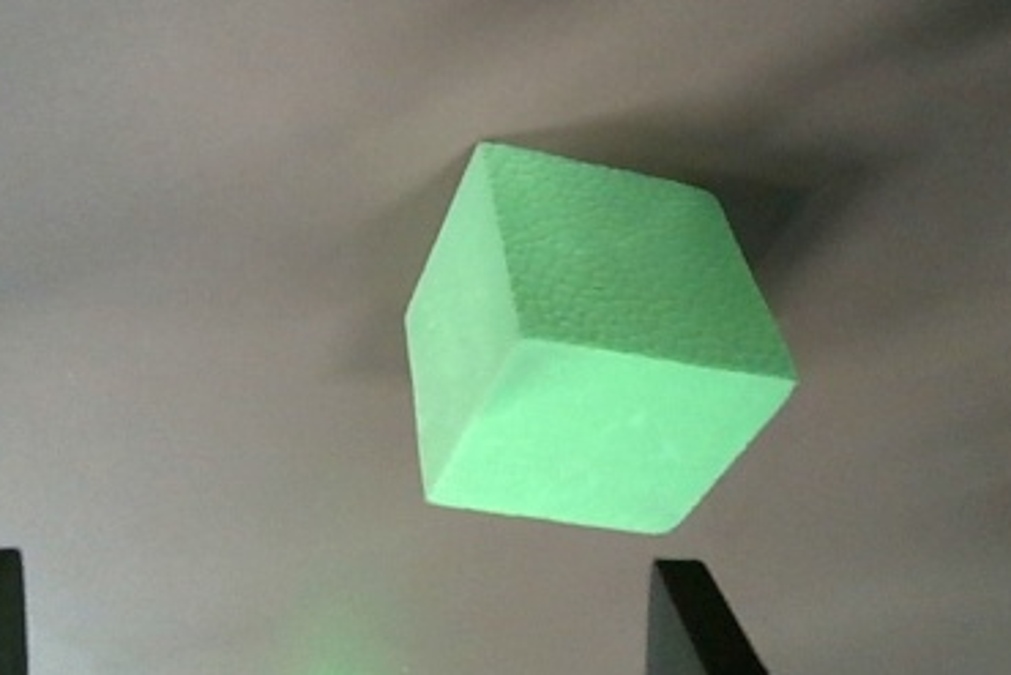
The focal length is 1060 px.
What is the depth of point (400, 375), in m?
0.29
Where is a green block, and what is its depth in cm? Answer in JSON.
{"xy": [599, 362], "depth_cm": 20.2}
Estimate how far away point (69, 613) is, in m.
0.37
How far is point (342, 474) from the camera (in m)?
0.32
